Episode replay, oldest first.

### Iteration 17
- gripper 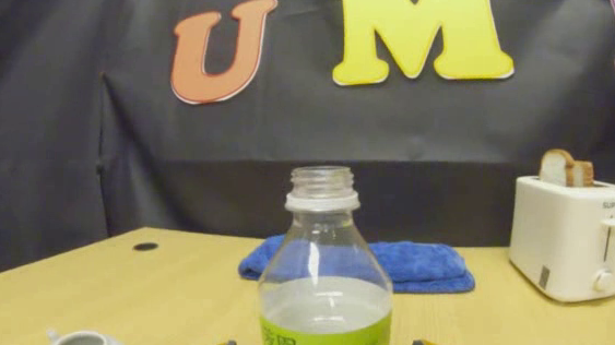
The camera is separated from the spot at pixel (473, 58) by 0.57 m.
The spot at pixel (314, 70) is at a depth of 0.74 m.
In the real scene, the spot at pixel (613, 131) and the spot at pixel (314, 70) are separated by 0.63 m, point to point.

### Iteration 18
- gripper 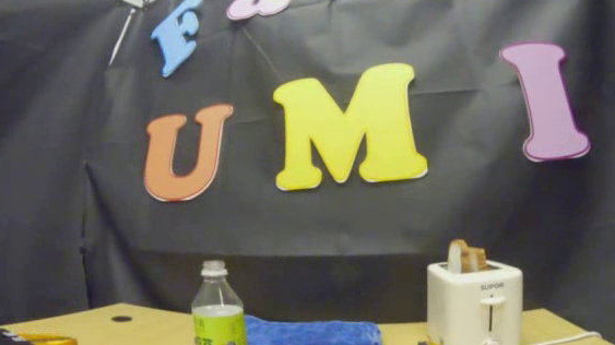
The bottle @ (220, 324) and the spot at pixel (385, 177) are 0.51 m apart.
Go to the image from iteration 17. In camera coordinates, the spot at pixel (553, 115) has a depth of 0.50 m.
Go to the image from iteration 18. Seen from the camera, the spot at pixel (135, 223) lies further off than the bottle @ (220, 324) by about 0.69 m.
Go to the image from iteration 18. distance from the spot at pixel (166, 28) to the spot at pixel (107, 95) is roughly 0.41 m
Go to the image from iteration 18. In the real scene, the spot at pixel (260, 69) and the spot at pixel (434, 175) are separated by 0.62 m, point to point.
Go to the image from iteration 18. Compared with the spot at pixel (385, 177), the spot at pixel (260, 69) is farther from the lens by 0.26 m.
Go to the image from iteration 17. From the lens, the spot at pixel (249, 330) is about 0.34 m away.
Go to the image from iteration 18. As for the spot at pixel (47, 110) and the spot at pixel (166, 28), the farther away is the spot at pixel (166, 28).
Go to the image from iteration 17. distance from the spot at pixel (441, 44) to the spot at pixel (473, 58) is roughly 0.07 m
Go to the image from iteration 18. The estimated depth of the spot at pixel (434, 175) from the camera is 0.70 m.
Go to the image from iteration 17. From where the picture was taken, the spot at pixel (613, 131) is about 0.45 m away.
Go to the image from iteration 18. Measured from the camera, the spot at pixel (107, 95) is 1.34 m away.
